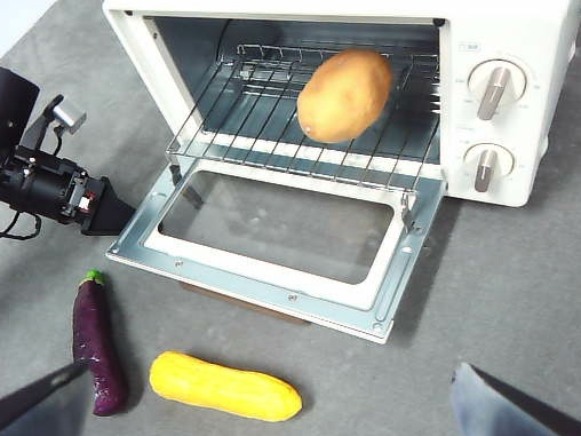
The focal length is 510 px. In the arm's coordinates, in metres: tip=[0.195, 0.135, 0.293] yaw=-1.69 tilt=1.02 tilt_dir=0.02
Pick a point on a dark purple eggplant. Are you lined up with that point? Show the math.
Dark purple eggplant: pixel (96, 341)
Spot straight below the gripper: below the picture
Error right in the picture ≈ -0.218 m
Error up in the picture ≈ 0.167 m
Picture right, in the arm's axes = (cos(yaw), sin(yaw)) = (cos(-1.69), sin(-1.69)) = (-0.119, -0.993)
Picture up, in the arm's axes = (-sin(yaw), cos(yaw)) = (0.993, -0.119)
Move = error right * picture right + error up * picture up = -0.218 * (-0.119, -0.993) + 0.167 * (0.993, -0.119) = (0.192, 0.197) m
Target = tip + move = (0.195, 0.135) + (0.192, 0.197) = (0.387, 0.332) m
Distance to move = sqrt(0.192^2 + 0.197^2) = 0.275 m
Lined up (within 0.02 m)? 0.275 >= 0.02, so no
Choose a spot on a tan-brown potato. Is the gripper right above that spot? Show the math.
Tan-brown potato: pixel (345, 94)
Spot straight below the gripper: below the picture
Error right in the picture ≈ 0.028 m
Error up in the picture ≈ 0.298 m
Picture right, in the arm's axes = (cos(yaw), sin(yaw)) = (cos(-1.69), sin(-1.69)) = (-0.119, -0.993)
Picture up, in the arm's axes = (-sin(yaw), cos(yaw)) = (0.993, -0.119)
Move = error right * picture right + error up * picture up = 0.028 * (-0.119, -0.993) + 0.298 * (0.993, -0.119) = (0.293, -0.063) m
Target = tip + move = (0.195, 0.135) + (0.293, -0.063) = (0.488, 0.072) m
Distance to move = sqrt(0.293^2 + (-0.063)^2) = 0.300 m
Lined up (within 0.02 m)? 0.300 >= 0.02, so no
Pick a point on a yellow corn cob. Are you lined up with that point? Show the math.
Yellow corn cob: pixel (225, 388)
Spot straight below the gripper: below the picture
Error right in the picture ≈ -0.093 m
Error up in the picture ≈ 0.111 m
Picture right, in the arm's axes = (cos(yaw), sin(yaw)) = (cos(-1.69), sin(-1.69)) = (-0.119, -0.993)
Picture up, in the arm's axes = (-sin(yaw), cos(yaw)) = (0.993, -0.119)
Move = error right * picture right + error up * picture up = -0.093 * (-0.119, -0.993) + 0.111 * (0.993, -0.119) = (0.121, 0.079) m
Target = tip + move = (0.195, 0.135) + (0.121, 0.079) = (0.316, 0.214) m
Distance to move = sqrt(0.121^2 + 0.079^2) = 0.145 m
Lined up (within 0.02 m)? 0.145 >= 0.02, so no
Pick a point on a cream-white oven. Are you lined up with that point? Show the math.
Cream-white oven: pixel (523, 137)
Spot straight below the gripper: below the picture
Error right in the picture ≈ 0.150 m
Error up in the picture ≈ 0.246 m
Picture right, in the arm's axes = (cos(yaw), sin(yaw)) = (cos(-1.69), sin(-1.69)) = (-0.119, -0.993)
Picture up, in the arm's axes = (-sin(yaw), cos(yaw)) = (0.993, -0.119)
Move = error right * picture right + error up * picture up = 0.150 * (-0.119, -0.993) + 0.246 * (0.993, -0.119) = (0.226, -0.178) m
Target = tip + move = (0.195, 0.135) + (0.226, -0.178) = (0.421, -0.043) m
Distance to move = sqrt(0.226^2 + (-0.178)^2) = 0.288 m
Lined up (within 0.02 m)? 0.288 >= 0.02, so no
